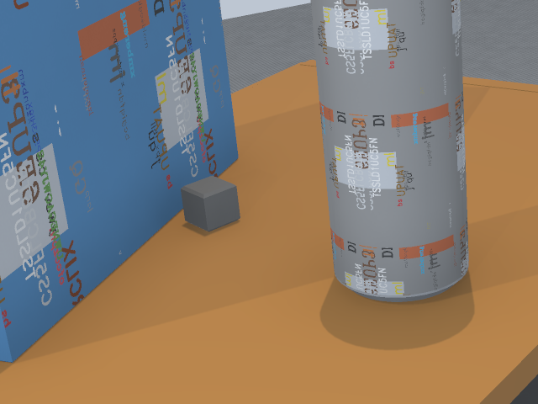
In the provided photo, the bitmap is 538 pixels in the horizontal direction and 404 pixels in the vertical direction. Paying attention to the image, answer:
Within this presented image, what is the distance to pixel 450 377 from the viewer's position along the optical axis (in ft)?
1.182

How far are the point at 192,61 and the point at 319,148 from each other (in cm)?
9.4

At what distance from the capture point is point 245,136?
604mm

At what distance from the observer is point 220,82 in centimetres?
54.7

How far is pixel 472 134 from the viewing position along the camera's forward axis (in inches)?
22.50

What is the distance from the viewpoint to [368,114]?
380 mm

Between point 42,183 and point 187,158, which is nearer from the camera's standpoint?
point 42,183

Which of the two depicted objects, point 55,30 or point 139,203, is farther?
point 139,203

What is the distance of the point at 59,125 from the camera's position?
0.416 meters

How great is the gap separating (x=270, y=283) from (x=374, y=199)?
67 mm

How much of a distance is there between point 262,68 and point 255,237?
3830 millimetres

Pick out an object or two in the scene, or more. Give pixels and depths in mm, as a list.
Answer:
- block [210,203]: 484 mm

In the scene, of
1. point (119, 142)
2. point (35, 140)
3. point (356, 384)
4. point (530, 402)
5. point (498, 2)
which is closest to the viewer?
point (356, 384)

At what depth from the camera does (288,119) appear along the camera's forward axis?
2.051ft

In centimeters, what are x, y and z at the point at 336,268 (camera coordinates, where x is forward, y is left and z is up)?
(42.3, -2.6, -2.6)

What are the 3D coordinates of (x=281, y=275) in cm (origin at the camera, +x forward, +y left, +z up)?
(44.2, -0.5, -3.0)

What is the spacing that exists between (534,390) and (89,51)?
29.0cm

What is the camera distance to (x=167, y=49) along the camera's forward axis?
0.493m
